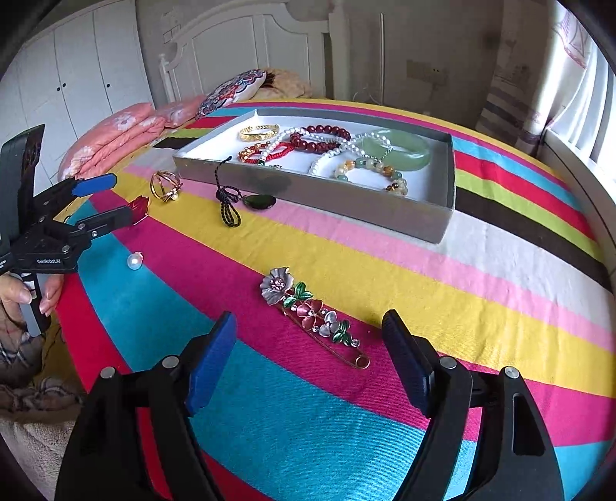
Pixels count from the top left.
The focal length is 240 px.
Where along the depth axis is pixel (221,63), counting from the camera?
1) 141 inches 2) 261 inches 3) 76 inches 4) 41 inches

4)

Where along the depth axis is pixel (433,328), counting from the camera?
1) 9 inches 2) 5 inches

2)

Where along the depth axis is pixel (293,393), counting from the camera?
1) 1 inch 2) 4 inches 3) 8 inches 4) 2 inches

2)

Where along the depth axis is pixel (236,350), counting from the camera?
1) 3 inches 2) 14 inches 3) 5 inches 4) 8 inches

3)

Where along the depth axis is pixel (301,392), counting from the camera?
1) 3 inches 2) 4 inches

2)

Where along the depth axis is pixel (449,268), counting from the camera?
1) 6 inches 2) 9 inches 3) 14 inches 4) 22 inches

1)

What depth would a depth sensor at the camera report for pixel (415,276)?
1) 2 inches 2) 3 inches 3) 6 inches

3)

Distance from pixel (433,328) to pixel (301,392)?
1) 3 inches 2) 4 inches

1)

